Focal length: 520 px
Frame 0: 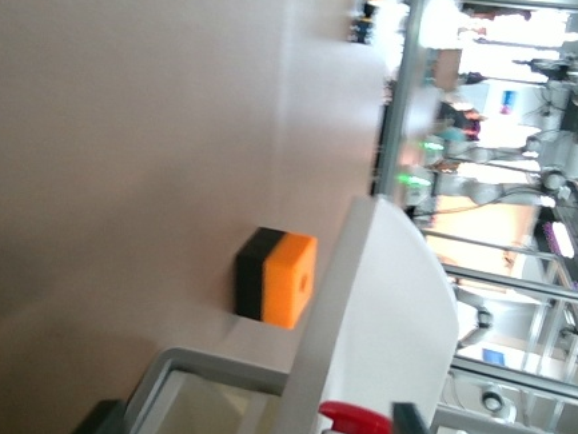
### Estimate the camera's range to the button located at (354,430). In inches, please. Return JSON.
{"answer_in": 7.6}

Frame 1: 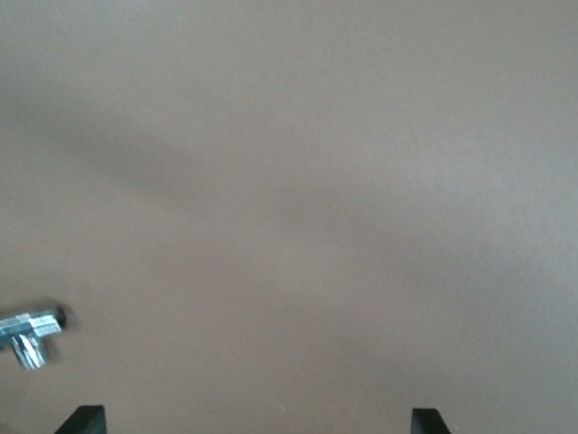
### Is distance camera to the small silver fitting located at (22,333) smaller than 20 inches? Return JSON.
{"answer": true}

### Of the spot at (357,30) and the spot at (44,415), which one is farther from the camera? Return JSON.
{"answer": "spot at (44,415)"}

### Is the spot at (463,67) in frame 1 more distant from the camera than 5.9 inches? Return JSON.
{"answer": true}

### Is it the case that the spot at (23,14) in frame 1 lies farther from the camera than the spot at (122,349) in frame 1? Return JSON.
{"answer": false}

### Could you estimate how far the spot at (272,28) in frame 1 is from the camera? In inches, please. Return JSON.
{"answer_in": 12.6}

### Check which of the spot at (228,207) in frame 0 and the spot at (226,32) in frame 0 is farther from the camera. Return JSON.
{"answer": "spot at (228,207) in frame 0"}

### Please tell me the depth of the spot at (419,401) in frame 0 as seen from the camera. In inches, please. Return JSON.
{"answer_in": 12.2}

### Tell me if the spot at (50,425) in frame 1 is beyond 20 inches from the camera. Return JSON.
{"answer": false}

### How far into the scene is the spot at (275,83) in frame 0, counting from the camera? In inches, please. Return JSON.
{"answer_in": 21.3}

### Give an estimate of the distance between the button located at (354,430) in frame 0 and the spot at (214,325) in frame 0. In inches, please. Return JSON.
{"answer_in": 12.8}

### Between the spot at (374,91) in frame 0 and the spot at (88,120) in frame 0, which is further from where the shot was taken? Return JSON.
{"answer": "spot at (374,91) in frame 0"}

